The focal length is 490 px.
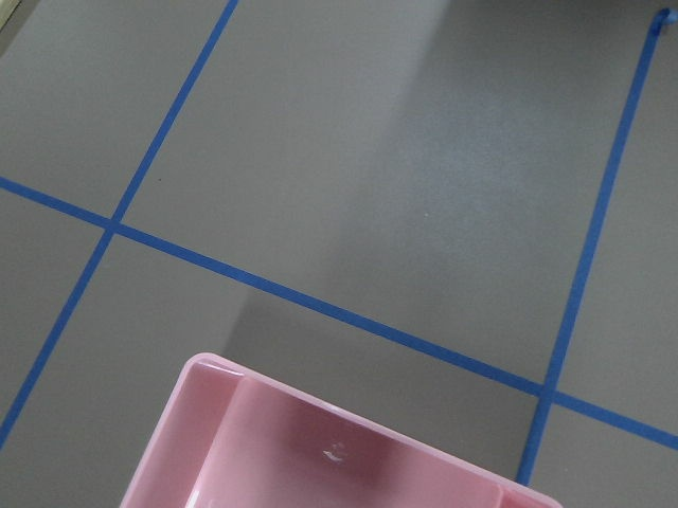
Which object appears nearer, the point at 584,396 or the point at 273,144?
the point at 584,396

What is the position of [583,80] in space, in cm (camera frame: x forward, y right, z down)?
(45.3, 22.5, -15.9)

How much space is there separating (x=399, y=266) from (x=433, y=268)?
29 mm

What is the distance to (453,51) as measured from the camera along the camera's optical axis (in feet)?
1.548

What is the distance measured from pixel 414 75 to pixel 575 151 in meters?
0.163

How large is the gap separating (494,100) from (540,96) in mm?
42

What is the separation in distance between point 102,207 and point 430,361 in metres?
0.331

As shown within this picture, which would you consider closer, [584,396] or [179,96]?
[584,396]

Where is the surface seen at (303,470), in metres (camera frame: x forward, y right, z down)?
(0.385, -0.029, 0.171)

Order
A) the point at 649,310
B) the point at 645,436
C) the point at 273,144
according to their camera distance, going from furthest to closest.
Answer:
the point at 273,144, the point at 649,310, the point at 645,436

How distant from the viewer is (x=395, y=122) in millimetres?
458

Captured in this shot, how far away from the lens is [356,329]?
1.352 ft

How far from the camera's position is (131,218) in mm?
455

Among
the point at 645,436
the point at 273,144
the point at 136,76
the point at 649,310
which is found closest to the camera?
the point at 645,436

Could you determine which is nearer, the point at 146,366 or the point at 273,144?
the point at 146,366

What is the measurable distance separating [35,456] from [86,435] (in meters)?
0.046

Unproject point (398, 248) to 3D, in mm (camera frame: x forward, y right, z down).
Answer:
(427, 51, -4)

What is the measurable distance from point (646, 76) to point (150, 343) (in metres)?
0.507

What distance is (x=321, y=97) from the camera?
471mm

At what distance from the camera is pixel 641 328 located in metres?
0.393

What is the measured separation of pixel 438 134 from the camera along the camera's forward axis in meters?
0.451

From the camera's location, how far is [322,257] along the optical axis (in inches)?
16.94

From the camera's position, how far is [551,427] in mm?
380
